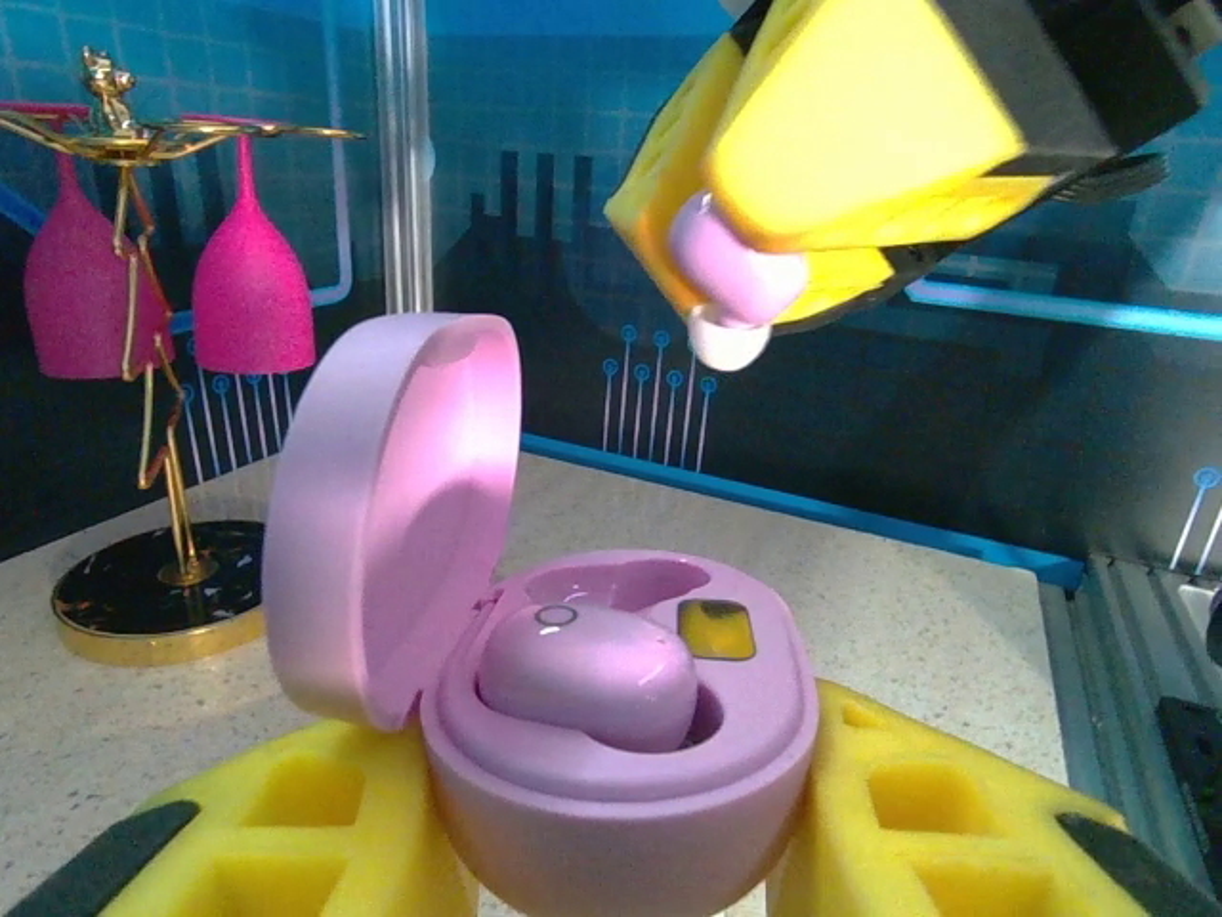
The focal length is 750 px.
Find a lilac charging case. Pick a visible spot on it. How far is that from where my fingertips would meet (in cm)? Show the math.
Where the fingertips would meet: at (621, 730), depth ≈ 9.3 cm
Lilac charging case: at (388, 516), depth ≈ 7.2 cm
Ahead = object depth - fingertip depth = 7.2 - 9.3 = -2.1 cm
Right of the fingertips ≈ -2.3 cm
Down from the fingertips ≈ -2.8 cm
Total distance = sqrt(ahead^2 + right^2 + down^2) = sqrt((-2.1)^2 + (-2.3)^2 + (-2.8)^2) = 4.2 cm
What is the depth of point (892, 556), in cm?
62.6
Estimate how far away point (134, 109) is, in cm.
56.0
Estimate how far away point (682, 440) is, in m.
0.790
